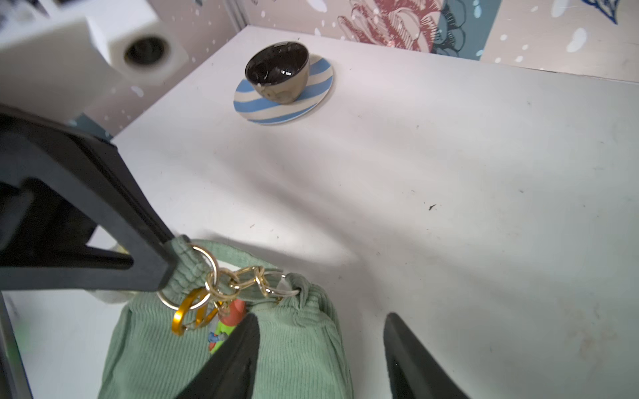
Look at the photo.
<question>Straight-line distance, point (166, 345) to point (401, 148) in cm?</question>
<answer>36 centimetres</answer>
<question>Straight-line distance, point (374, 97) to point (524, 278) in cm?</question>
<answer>31 centimetres</answer>
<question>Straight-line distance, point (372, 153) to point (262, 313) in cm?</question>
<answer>24 centimetres</answer>
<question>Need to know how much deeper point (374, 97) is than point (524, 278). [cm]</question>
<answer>17 centimetres</answer>
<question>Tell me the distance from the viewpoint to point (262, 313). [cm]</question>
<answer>21 centimetres</answer>
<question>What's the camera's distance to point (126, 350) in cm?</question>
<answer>23 centimetres</answer>
